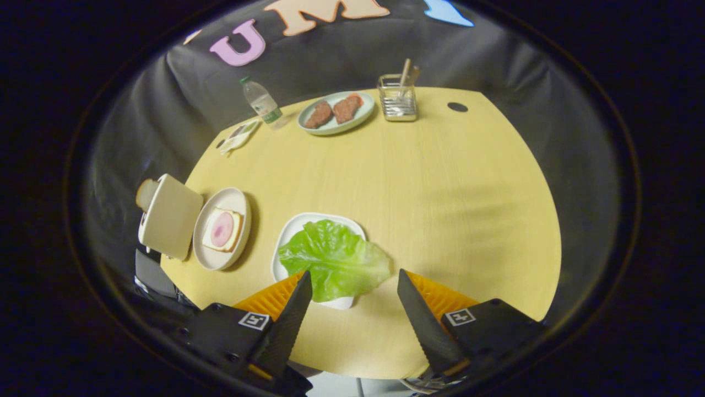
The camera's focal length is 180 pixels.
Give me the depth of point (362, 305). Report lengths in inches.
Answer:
8.2 inches
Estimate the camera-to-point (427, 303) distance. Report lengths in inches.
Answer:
3.5 inches
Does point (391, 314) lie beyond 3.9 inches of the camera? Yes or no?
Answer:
Yes
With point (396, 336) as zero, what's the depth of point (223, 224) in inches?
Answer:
5.2 inches
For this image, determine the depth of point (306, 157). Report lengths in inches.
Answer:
14.5 inches
